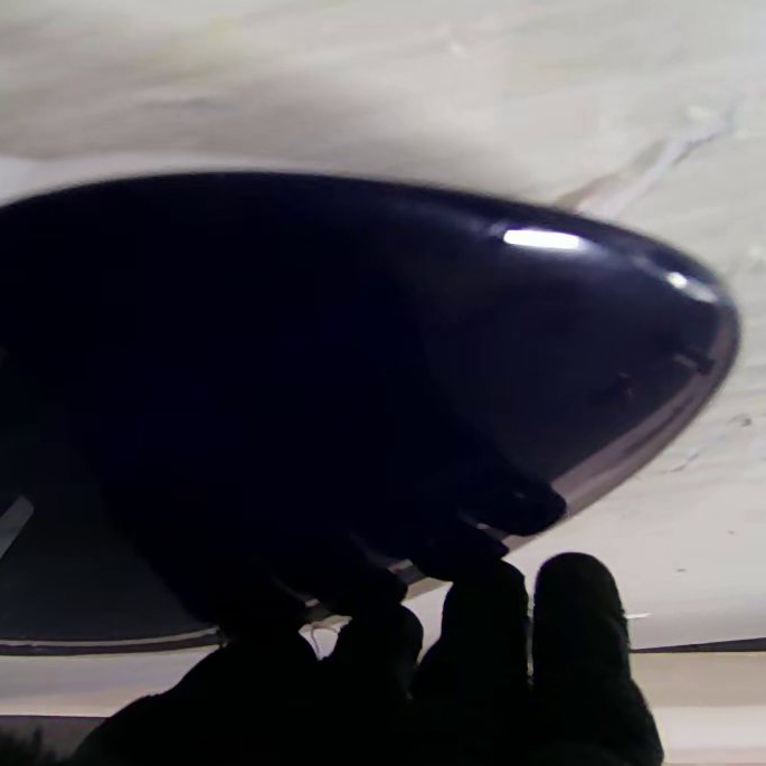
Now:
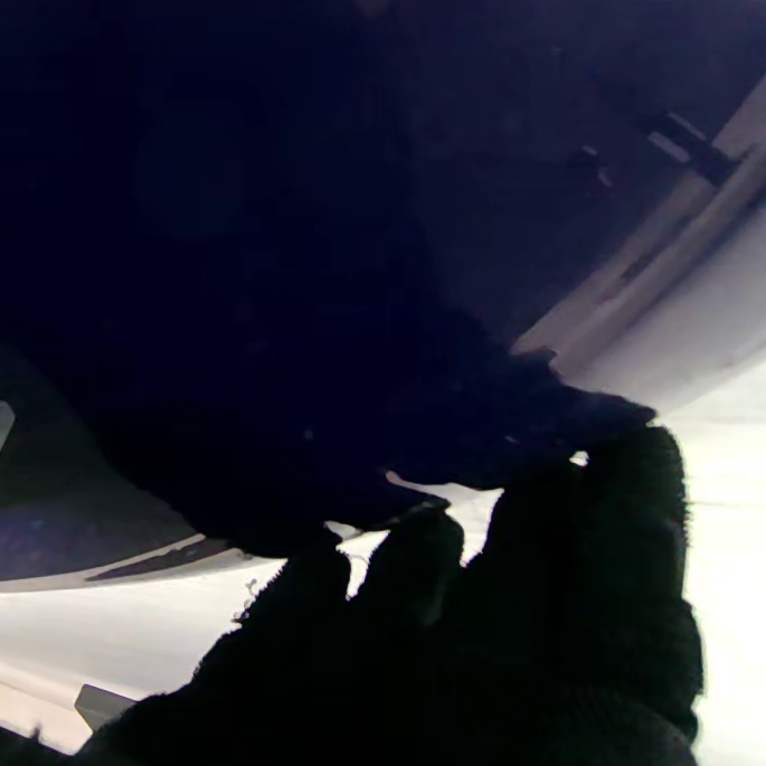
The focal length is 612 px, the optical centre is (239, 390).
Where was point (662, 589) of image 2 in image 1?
on the gripper
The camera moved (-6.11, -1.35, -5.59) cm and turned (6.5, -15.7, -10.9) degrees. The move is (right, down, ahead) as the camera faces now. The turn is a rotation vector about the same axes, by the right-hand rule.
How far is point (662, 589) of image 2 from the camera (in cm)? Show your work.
Same point in image 1: it moves with the camera, so can't triangulate
Depth: about 7.3 cm
